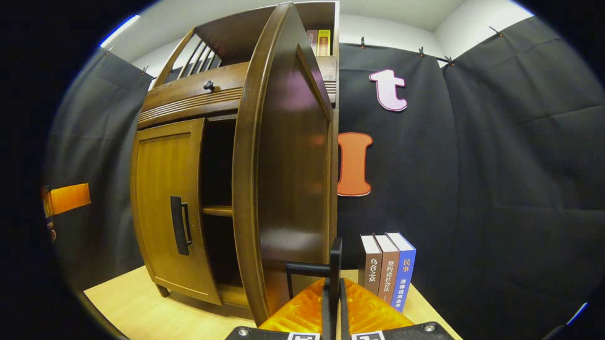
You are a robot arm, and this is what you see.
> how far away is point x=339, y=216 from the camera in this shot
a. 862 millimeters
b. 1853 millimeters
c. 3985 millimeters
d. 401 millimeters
a. 862 millimeters
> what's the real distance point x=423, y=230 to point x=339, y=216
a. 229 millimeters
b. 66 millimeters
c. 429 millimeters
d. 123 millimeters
c. 429 millimeters
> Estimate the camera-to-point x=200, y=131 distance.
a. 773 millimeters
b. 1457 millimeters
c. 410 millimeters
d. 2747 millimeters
c. 410 millimeters
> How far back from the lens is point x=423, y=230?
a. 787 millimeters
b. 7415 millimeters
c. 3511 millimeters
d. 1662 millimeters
a. 787 millimeters
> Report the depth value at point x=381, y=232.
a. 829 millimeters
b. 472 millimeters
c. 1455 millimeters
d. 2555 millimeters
a. 829 millimeters
